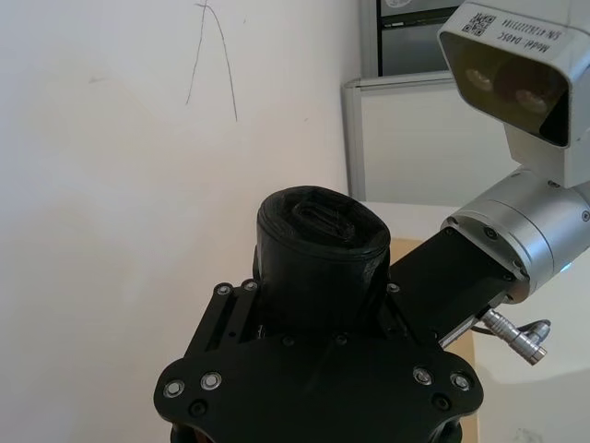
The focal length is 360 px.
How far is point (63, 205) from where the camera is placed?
0.208 metres

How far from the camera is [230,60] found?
356 millimetres

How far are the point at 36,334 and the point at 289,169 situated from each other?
38.9cm

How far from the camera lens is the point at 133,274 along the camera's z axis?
0.265m

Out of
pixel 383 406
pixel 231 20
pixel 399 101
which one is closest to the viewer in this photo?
pixel 383 406

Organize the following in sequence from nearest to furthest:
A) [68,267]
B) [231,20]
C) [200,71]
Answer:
[68,267], [200,71], [231,20]

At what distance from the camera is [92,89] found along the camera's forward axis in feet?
0.716

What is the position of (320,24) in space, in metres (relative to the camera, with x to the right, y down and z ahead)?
(0.044, -0.330, 0.601)

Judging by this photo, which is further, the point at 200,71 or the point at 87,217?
the point at 200,71

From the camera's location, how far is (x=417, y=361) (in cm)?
11.9

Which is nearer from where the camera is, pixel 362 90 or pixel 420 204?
pixel 362 90

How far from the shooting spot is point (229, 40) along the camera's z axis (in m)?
0.348

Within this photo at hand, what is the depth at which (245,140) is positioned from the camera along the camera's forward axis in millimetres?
401

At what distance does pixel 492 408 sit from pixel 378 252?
0.365 metres

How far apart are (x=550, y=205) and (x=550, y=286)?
45.3 cm

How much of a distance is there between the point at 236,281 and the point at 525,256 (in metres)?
0.308

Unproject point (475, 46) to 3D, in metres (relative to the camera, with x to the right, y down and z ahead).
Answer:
(0.057, -0.055, 0.113)

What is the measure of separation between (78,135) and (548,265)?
0.868 ft

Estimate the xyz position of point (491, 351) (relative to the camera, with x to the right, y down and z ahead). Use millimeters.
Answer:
(247, 160, 448)

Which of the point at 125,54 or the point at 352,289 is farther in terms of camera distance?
the point at 125,54

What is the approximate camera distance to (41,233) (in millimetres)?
198

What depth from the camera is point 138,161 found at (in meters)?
0.259

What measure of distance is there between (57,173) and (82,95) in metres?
0.049
